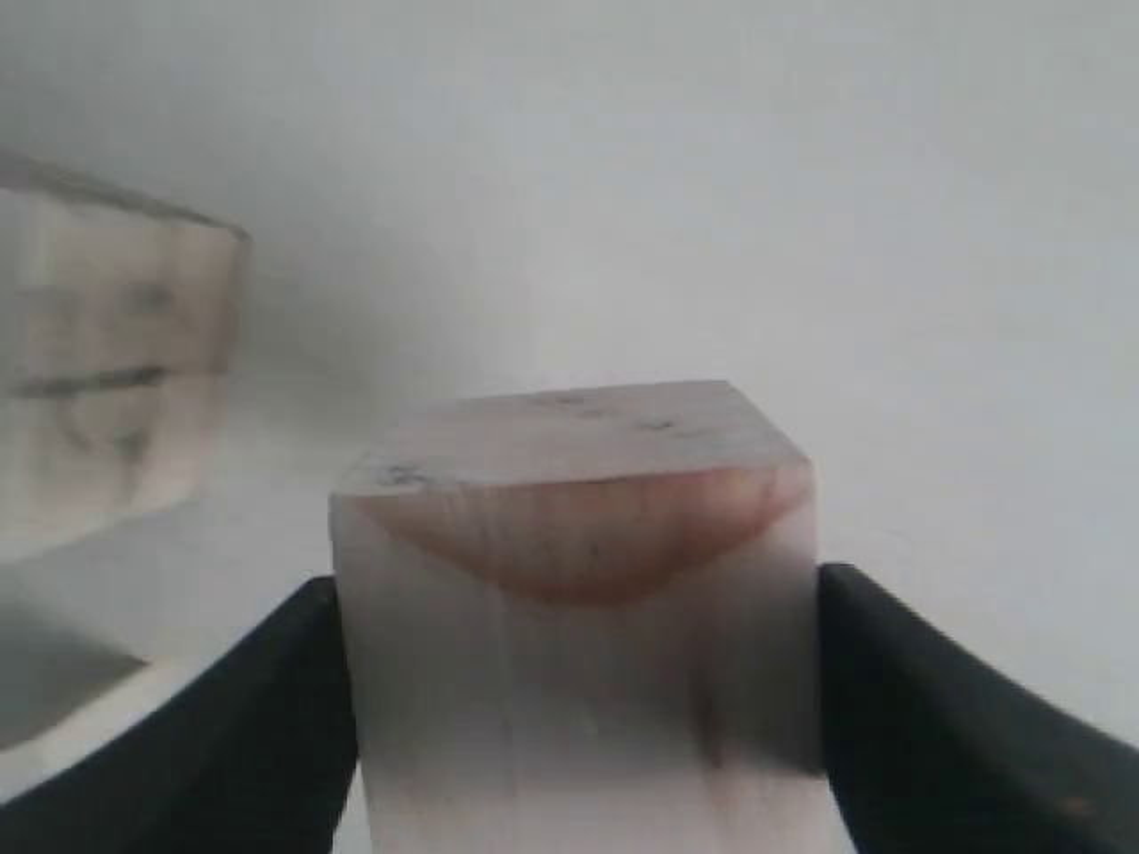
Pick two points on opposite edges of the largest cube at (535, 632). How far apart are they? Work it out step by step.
Real size ≈ 5.3 cm
Edges: (347, 648), (811, 611)
Size in the image = sqrt((811 - 347)^2 + (648 - 611)^2) = 465 px
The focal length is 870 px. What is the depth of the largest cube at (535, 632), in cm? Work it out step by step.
Depth = focal length * real size / size in the image = 870 * 5.3 / 465 = 9.9 cm
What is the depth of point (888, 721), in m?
0.091
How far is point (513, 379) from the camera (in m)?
0.254
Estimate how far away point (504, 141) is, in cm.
24.5
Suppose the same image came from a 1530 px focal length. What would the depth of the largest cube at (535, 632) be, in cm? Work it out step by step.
Depth = focal length * real size / size in the image = 1530 * 5.3 / 465 = 17.4 cm
